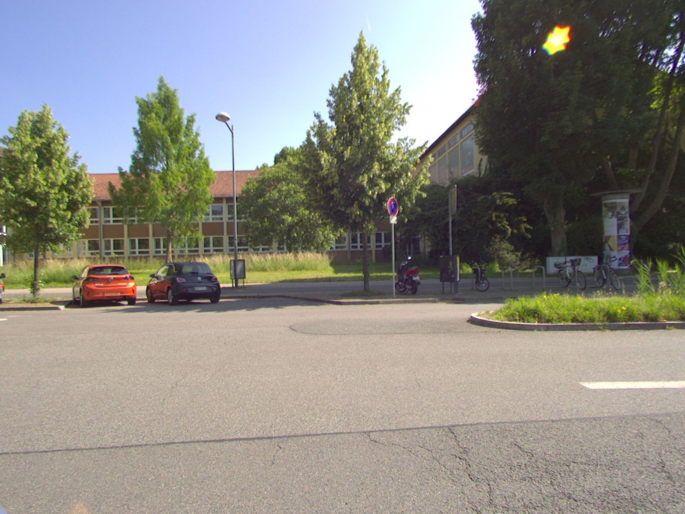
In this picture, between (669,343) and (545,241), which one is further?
(545,241)

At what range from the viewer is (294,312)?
1172cm

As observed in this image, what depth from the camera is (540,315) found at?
26.8 feet

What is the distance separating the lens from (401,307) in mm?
13059

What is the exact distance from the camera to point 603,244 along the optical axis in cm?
2695

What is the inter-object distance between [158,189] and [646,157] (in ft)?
110

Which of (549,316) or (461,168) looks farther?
(461,168)

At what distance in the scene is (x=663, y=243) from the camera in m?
29.2

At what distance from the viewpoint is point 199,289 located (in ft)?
47.6

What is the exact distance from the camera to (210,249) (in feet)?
166

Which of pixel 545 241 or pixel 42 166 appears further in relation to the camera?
pixel 545 241

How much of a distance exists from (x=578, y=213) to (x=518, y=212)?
431 centimetres

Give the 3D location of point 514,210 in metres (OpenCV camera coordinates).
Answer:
(11.46, -2.97, 30.65)

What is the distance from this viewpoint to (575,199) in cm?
2582

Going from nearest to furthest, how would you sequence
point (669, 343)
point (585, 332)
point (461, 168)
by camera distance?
point (669, 343) → point (585, 332) → point (461, 168)

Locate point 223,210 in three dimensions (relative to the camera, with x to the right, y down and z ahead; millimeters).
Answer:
(-13525, -5068, 50676)

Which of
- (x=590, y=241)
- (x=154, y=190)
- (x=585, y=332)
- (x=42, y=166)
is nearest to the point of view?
(x=585, y=332)

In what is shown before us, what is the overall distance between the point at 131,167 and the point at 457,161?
87.8ft

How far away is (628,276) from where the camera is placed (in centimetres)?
2362

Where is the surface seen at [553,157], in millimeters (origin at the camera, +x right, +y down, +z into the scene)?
(10325, -4758, 22623)

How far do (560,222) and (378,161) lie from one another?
1524 cm

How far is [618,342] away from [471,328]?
7.02 feet

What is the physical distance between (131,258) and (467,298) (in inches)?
1774
